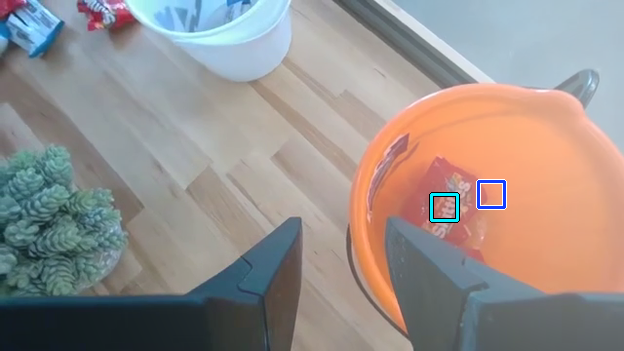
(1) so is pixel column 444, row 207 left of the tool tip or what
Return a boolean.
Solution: False
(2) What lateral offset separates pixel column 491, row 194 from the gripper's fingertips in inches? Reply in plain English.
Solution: Lining my fingers up with pixel column 491, row 194 takes a sideways move of 5.9in to the right.
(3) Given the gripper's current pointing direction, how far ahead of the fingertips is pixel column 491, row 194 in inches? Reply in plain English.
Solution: The axial distance from the jaws to pixel column 491, row 194 is 6.8in.
